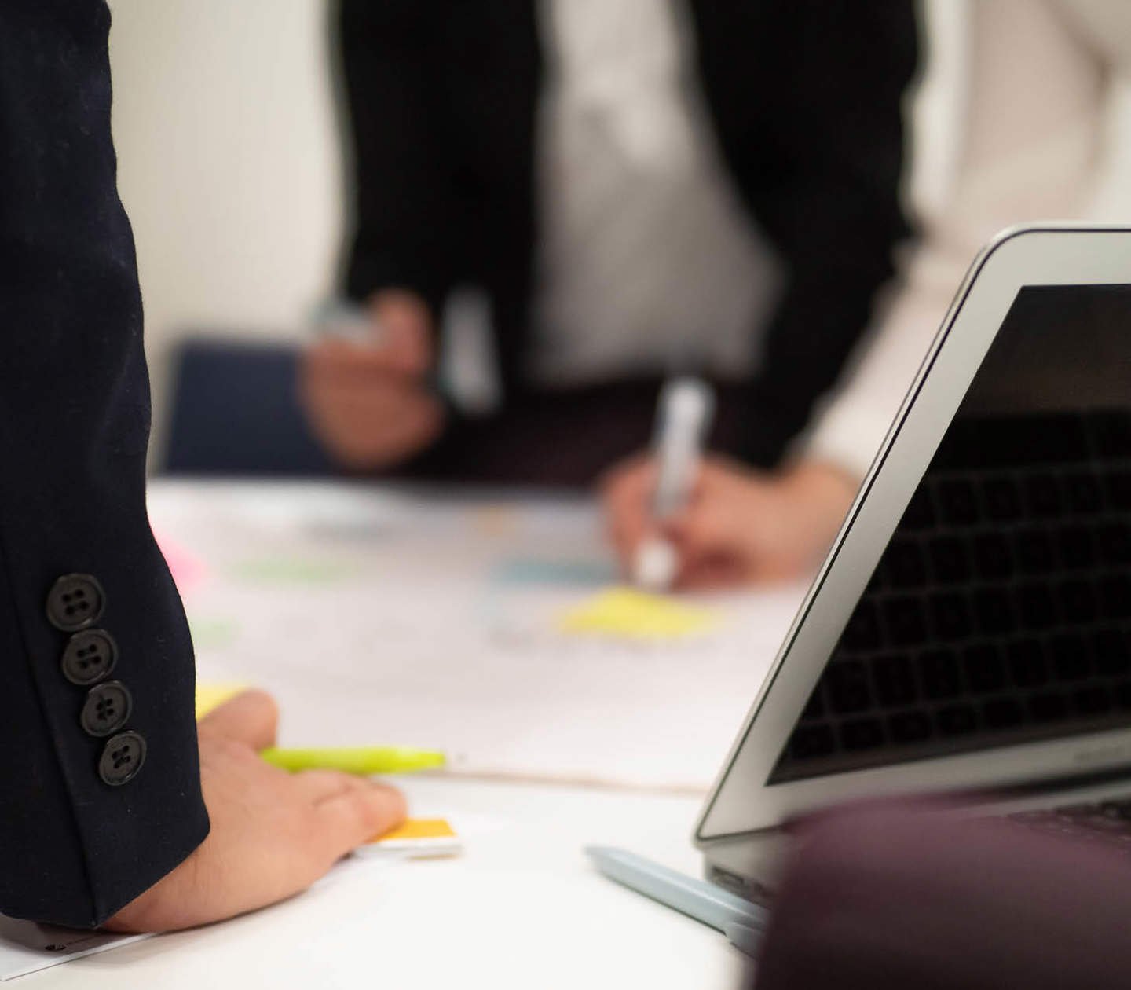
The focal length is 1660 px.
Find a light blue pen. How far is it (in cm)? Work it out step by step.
Pixel: (684, 895)
Edge pixels: (585, 848), (761, 929)
Size in pixels = √((761 − 585)² + (929 − 848)²) = 194 px
Physical size ≈ 7.0 cm
Depth = focal length × physical size ÷ size in pixels = 1660 × 7.0 ÷ 194 = 59.9 cm
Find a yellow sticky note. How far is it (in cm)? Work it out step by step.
Pixel: (637, 616)
Edge pixels: (562, 614), (717, 619)
Size in pixels = √((717 − 562)² + (619 − 614)²) = 155 px
Physical size ≈ 8.7 cm
Depth = focal length × physical size ÷ size in pixels = 1660 × 8.7 ÷ 155 = 93.2 cm
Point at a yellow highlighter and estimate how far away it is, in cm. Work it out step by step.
Pixel: (356, 759)
Edge pixels: (261, 755), (444, 759)
Size in pixels = √((444 − 261)² + (759 − 755)²) = 183 px
Physical size ≈ 7.2 cm
Depth = focal length × physical size ÷ size in pixels = 1660 × 7.2 ÷ 183 = 65.3 cm
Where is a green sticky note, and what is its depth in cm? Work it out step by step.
Pixel: (292, 570)
Edge pixels: (231, 570), (355, 571)
Size in pixels = √((355 − 231)² + (571 − 570)²) = 124 px
Physical size ≈ 7.5 cm
Depth = focal length × physical size ÷ size in pixels = 1660 × 7.5 ÷ 124 = 100.4 cm
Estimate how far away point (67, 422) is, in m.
0.537
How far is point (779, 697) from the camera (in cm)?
60.2
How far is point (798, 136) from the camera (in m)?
1.253
